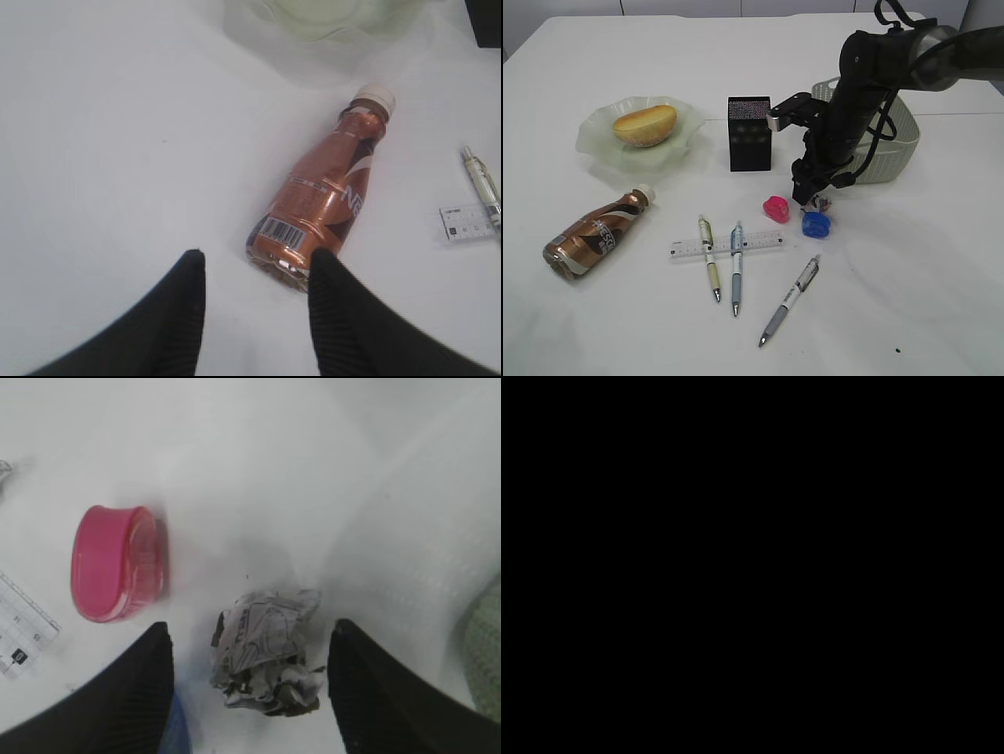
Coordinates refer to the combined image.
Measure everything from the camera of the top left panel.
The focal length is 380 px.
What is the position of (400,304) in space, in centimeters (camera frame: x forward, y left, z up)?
(28.4, -10.9, -9.5)

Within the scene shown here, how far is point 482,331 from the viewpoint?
0.283 meters

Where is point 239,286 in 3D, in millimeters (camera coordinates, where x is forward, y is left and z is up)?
(277, 9, -80)

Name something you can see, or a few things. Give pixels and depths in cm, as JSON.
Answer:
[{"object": "brown plastic coffee bottle", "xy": [317, 207], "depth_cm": 24.3}]

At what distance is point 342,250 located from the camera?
29.3cm

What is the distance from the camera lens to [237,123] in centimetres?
32.2

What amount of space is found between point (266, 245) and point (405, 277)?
0.122 meters

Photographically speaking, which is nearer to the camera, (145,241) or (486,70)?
(145,241)

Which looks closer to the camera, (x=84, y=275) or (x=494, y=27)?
(x=84, y=275)

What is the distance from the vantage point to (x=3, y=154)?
293mm

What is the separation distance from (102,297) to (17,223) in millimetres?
82

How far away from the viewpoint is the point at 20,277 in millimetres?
265

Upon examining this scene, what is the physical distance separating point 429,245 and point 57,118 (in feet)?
1.011

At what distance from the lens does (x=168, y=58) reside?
1.104ft

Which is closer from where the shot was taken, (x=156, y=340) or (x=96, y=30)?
(x=156, y=340)

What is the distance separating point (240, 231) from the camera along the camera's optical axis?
291 mm

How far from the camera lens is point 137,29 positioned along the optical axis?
34.3cm

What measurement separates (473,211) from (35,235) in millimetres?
331
